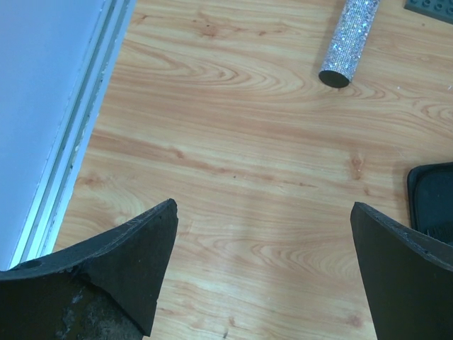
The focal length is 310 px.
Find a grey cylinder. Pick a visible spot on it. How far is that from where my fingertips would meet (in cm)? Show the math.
Where the fingertips would meet: at (263, 208), depth: about 14.9 cm
Grey cylinder: at (343, 54), depth: about 35.1 cm
Forward = object depth - fingertip depth = 35.1 - 14.9 = 20.2 cm
Right of the fingertips: about 9.0 cm
Down from the fingertips: about -15.4 cm
Distance = sqrt(forward^2 + right^2 + down^2) = sqrt(20.2^2 + 9.0^2 + (-15.4)^2) = 26.9 cm
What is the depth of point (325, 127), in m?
0.371
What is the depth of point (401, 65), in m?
0.387
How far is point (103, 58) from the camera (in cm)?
42.2
